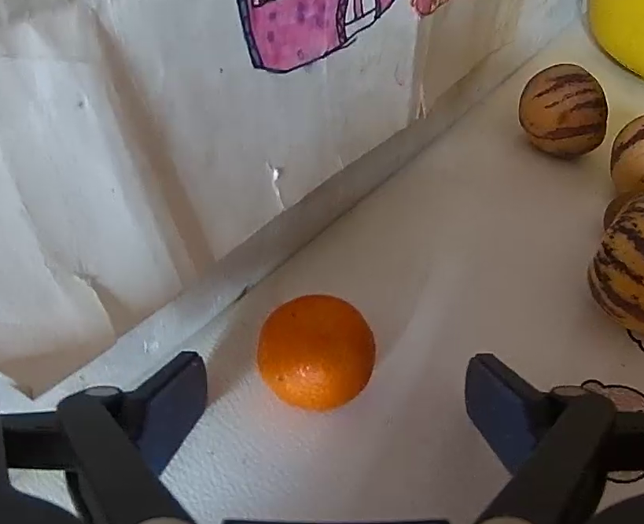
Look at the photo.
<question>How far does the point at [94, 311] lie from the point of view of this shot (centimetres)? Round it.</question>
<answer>Around 11 cm.</answer>
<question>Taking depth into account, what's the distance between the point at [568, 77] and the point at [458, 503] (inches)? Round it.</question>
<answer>Around 9 in.</answer>
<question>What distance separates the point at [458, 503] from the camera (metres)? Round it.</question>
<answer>Around 0.14 m.</answer>
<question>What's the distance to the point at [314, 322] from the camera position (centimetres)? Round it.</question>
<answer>Around 16 cm.</answer>
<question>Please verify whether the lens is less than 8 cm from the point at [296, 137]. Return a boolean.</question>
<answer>False</answer>
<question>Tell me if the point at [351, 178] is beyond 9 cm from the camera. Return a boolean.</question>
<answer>True</answer>
